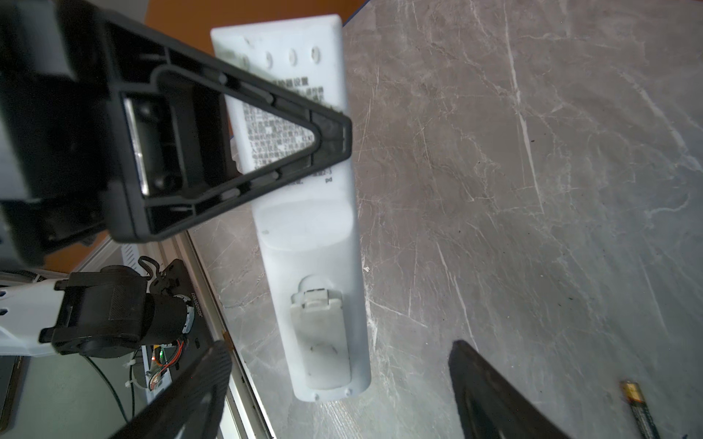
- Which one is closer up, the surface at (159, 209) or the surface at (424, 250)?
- the surface at (159, 209)
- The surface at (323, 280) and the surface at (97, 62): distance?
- about 10.5 cm
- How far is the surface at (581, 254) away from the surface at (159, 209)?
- about 34.4 cm
